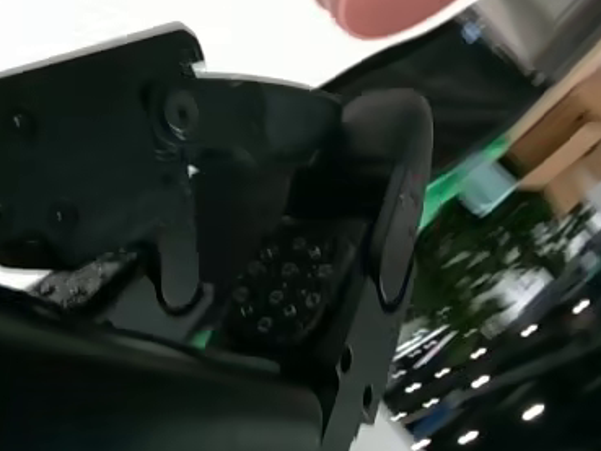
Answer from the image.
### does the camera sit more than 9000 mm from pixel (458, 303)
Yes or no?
no

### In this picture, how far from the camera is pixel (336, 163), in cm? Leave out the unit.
13.3

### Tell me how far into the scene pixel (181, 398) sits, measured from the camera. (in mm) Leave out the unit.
72

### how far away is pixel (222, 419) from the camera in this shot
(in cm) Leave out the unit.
7.7

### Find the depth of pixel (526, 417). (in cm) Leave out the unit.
470.3

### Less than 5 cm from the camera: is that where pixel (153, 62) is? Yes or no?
no

